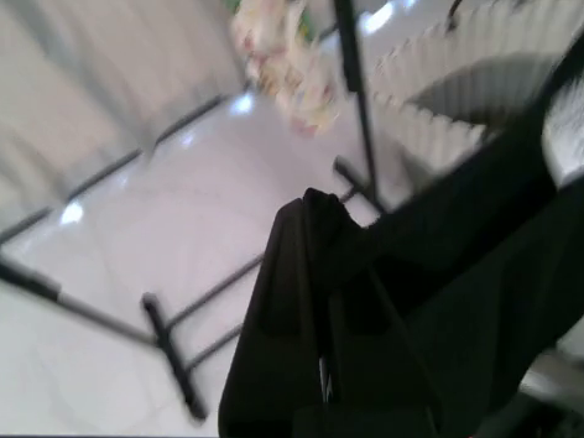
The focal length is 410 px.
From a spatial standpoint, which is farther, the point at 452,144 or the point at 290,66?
the point at 452,144

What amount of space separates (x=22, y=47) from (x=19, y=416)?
107.4cm

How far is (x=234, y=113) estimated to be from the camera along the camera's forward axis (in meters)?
1.53

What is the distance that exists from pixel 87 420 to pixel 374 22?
5.542ft

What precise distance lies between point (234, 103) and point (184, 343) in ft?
2.99

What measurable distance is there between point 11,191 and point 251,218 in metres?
0.88

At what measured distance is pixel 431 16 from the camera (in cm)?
155.1

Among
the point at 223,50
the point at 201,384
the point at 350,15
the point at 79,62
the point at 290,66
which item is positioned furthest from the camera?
the point at 223,50

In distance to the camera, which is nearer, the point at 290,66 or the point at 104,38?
the point at 290,66

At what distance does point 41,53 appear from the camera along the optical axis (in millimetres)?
1157

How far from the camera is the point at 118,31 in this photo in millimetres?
1253

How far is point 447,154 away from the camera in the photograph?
2.501ft

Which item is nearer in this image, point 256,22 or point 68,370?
point 256,22

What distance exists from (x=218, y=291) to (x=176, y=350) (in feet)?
0.65

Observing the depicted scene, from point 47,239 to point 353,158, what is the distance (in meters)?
1.15

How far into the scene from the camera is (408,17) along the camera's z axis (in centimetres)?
157.8

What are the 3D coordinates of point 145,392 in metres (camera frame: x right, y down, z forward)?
(-0.396, 0.471, 1.063)

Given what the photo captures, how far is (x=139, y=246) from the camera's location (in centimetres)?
132.1

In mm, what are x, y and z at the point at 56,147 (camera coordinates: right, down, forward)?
(-835, -253, 1377)

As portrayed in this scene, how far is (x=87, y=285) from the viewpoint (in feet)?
4.25

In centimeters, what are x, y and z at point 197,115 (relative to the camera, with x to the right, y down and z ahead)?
(-36.7, -40.2, 154.6)

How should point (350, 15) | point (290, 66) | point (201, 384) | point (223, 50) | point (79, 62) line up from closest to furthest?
point (290, 66) < point (350, 15) < point (201, 384) < point (79, 62) < point (223, 50)

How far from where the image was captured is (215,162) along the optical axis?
1429 mm
